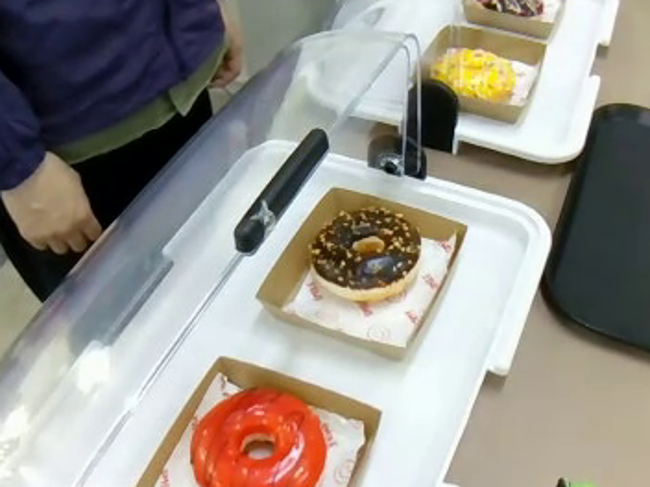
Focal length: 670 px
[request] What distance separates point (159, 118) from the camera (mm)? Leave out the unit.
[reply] 799
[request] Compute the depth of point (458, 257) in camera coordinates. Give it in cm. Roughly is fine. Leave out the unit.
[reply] 56
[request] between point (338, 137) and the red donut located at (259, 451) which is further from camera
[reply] point (338, 137)
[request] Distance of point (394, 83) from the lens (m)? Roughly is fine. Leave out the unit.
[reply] 0.75
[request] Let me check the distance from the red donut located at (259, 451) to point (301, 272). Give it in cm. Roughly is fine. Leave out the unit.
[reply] 17
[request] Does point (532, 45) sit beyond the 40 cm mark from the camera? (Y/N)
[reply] Y.
